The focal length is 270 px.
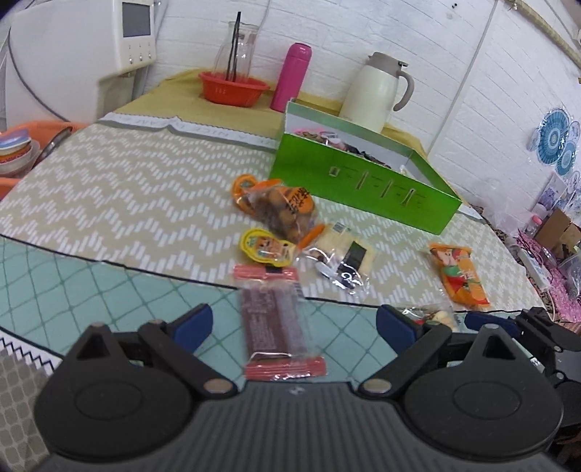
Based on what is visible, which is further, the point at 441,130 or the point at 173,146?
the point at 441,130

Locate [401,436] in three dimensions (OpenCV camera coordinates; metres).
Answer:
(0.020, 0.038, 0.040)

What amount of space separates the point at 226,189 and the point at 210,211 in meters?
0.047

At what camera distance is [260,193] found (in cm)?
24.4

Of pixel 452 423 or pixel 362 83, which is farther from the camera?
pixel 362 83

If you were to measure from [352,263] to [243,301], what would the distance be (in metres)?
0.104

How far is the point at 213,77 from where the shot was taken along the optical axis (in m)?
0.527

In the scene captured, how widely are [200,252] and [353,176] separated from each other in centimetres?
20.4

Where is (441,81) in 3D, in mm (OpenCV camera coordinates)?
(463, -521, 682)

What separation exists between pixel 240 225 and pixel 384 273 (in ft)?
0.498

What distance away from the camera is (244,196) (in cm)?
26.2

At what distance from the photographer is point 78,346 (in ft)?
0.200

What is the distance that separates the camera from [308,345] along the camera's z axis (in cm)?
17.8

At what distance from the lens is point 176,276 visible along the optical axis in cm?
18.4

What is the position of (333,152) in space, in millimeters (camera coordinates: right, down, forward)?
(40, -103, 301)

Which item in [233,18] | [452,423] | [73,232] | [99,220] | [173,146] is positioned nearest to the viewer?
[452,423]

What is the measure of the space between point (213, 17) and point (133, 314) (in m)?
0.764

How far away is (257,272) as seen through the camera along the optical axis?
0.211m

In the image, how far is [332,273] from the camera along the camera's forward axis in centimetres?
23.4

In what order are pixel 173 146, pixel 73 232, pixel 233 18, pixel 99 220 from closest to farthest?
pixel 73 232, pixel 99 220, pixel 173 146, pixel 233 18

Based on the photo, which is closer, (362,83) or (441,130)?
(362,83)

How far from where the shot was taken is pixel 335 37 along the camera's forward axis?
59.4 cm

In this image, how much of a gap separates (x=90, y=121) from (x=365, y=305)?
690mm
